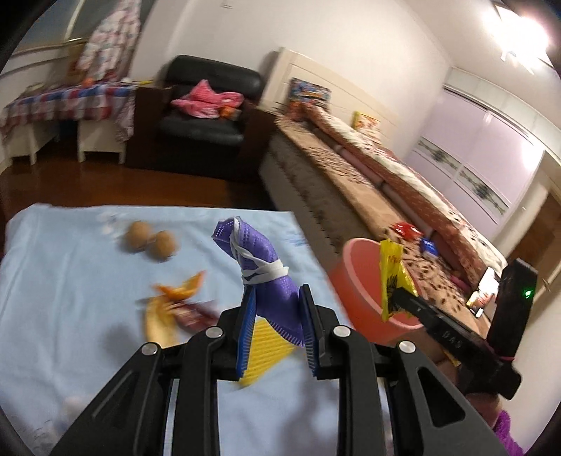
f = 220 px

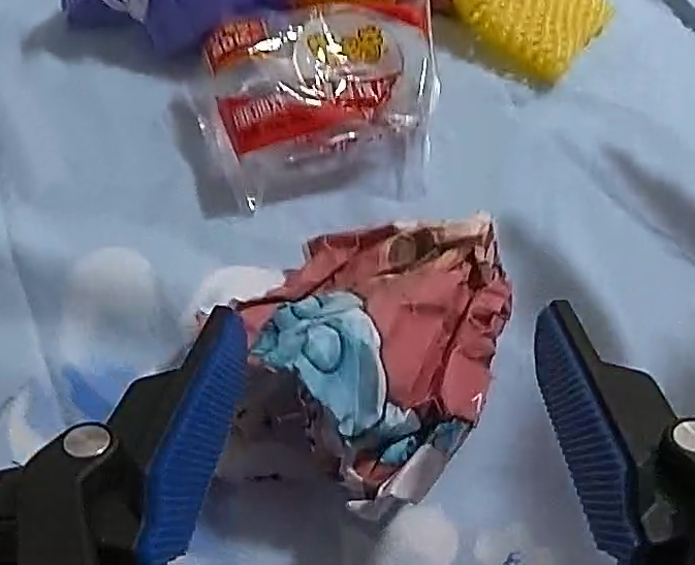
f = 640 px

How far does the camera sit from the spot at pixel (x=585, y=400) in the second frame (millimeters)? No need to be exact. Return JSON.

{"result_mm": 92}

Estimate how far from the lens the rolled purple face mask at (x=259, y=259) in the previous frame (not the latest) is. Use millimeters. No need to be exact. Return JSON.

{"result_mm": 124}

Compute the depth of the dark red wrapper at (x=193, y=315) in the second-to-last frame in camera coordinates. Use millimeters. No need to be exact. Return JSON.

{"result_mm": 208}

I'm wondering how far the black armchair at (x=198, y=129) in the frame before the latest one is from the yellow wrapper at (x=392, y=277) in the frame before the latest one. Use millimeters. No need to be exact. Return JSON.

{"result_mm": 1293}

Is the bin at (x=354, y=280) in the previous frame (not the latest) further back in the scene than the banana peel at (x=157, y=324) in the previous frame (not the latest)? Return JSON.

{"result": true}

